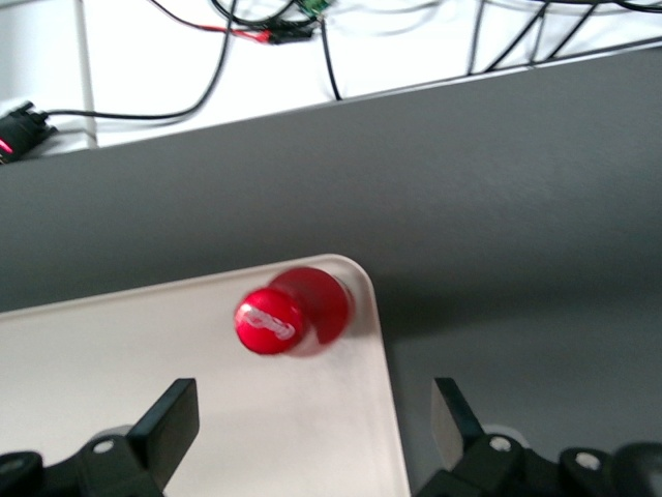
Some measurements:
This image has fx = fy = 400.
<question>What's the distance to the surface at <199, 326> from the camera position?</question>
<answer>333 mm</answer>
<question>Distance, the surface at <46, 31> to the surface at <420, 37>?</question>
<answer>360 mm</answer>
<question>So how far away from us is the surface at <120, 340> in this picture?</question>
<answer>336 mm</answer>
